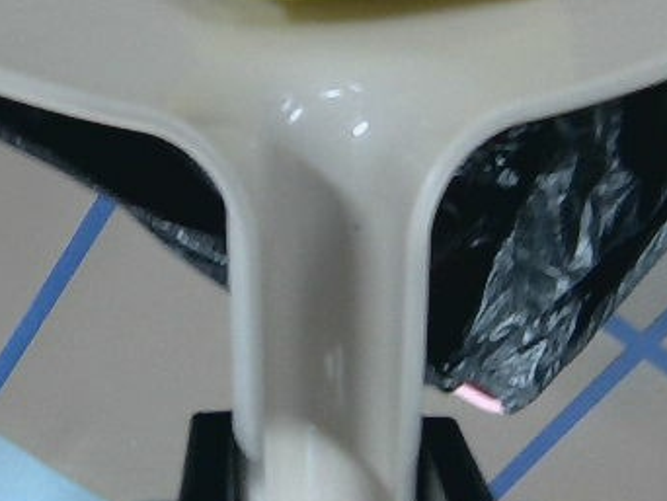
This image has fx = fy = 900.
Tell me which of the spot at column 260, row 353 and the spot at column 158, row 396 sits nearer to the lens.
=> spot at column 260, row 353
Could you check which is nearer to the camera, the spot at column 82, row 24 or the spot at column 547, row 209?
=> spot at column 82, row 24
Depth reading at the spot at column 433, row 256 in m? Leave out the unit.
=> 0.285
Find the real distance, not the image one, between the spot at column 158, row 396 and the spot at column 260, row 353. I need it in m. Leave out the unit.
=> 0.333
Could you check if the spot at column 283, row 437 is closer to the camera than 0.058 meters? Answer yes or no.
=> No.
